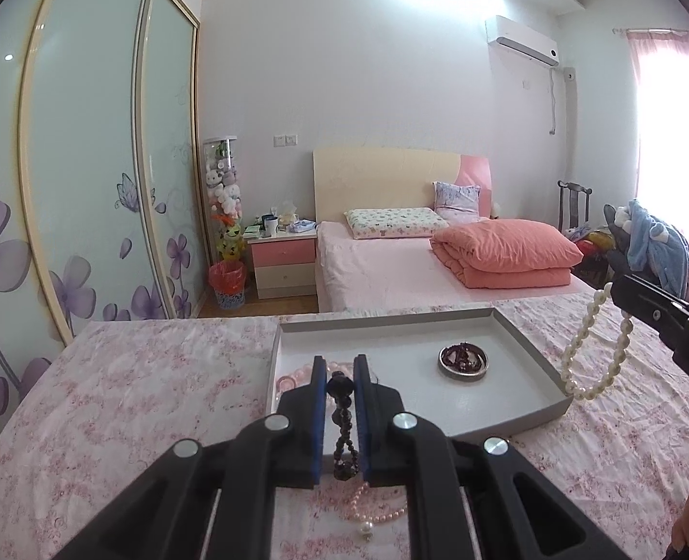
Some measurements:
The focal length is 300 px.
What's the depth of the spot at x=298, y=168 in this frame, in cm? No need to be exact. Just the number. 212
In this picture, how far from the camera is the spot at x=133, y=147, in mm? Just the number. 1077
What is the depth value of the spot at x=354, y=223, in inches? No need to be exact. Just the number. 75
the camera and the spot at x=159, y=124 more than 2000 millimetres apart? Nope.
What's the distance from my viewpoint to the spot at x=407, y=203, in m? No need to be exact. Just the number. 2.24
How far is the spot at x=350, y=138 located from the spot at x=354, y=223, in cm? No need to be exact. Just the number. 73
